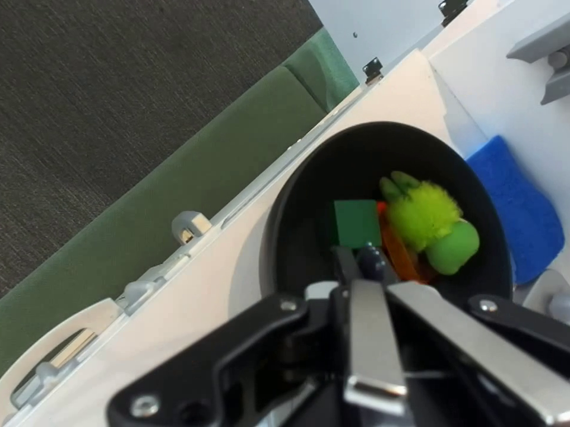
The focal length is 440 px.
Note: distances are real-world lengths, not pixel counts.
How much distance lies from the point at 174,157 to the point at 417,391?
66.9cm

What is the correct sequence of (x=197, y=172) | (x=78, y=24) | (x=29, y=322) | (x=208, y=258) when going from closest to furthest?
(x=208, y=258)
(x=29, y=322)
(x=197, y=172)
(x=78, y=24)

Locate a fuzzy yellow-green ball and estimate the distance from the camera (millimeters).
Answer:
(423, 215), 272 millimeters

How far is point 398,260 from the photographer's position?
0.280 metres

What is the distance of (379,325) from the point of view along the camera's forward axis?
101 mm

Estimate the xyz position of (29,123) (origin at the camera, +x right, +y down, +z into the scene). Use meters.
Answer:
(-0.586, -0.207, 0.994)

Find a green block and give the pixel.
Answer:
(358,224)

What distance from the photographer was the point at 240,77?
4.022ft

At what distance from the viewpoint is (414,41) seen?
67.5cm

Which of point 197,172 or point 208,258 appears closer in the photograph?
point 208,258

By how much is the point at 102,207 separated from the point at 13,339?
19.62 inches

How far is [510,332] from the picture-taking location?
0.113m

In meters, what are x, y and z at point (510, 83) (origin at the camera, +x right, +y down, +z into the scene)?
(0.169, -0.098, 0.330)

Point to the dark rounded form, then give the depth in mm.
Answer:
[372, 260], 160 mm

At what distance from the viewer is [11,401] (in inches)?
12.38

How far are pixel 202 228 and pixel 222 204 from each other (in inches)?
12.70

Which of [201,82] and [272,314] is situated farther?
[201,82]

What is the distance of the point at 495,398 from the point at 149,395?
64 millimetres

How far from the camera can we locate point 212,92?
1.187 metres

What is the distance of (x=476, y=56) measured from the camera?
0.334 m
